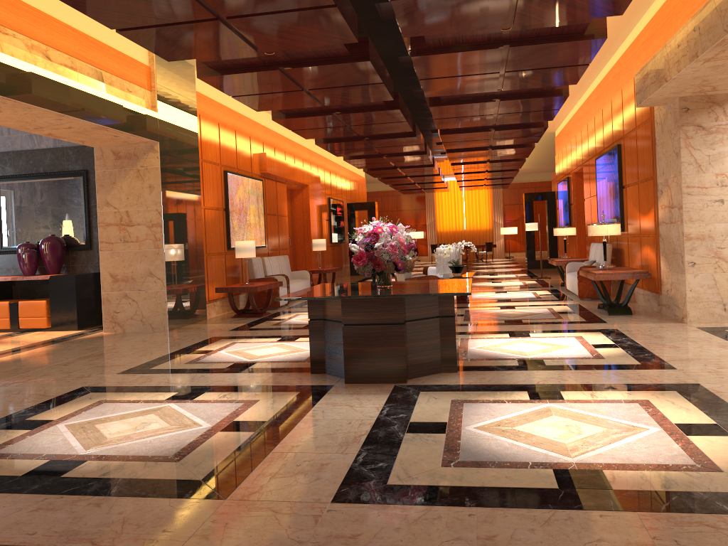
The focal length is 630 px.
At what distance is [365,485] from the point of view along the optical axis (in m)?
3.04

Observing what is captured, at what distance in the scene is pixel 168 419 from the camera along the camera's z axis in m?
4.39

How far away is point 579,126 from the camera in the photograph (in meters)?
14.4

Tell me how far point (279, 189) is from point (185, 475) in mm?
11767

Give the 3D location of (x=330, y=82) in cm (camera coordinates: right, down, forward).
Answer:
(-44, -217, 829)

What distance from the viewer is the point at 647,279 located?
30.0 ft

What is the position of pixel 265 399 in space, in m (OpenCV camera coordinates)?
(-0.76, 1.16, 4.85)

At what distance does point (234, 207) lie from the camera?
11807 millimetres

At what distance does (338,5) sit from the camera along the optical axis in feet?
18.8

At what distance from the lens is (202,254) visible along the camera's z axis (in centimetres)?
1037

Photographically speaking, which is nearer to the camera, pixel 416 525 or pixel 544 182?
pixel 416 525

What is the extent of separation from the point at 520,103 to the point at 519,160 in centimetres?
839

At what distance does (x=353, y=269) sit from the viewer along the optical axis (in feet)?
70.9

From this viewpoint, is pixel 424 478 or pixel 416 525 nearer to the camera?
pixel 416 525

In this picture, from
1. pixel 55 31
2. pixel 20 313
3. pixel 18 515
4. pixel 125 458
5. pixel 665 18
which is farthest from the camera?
pixel 20 313

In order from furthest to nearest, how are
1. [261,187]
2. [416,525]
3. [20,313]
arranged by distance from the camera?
[261,187], [20,313], [416,525]

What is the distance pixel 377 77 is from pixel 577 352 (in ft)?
14.0

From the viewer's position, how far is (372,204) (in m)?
21.4

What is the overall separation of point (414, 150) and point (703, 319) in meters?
8.61

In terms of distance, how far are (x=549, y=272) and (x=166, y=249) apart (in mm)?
12453

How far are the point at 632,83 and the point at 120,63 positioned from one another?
24.1 ft

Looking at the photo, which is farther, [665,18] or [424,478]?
[665,18]

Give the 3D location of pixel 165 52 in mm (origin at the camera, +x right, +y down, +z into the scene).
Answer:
(-2111, -2078, 6694)
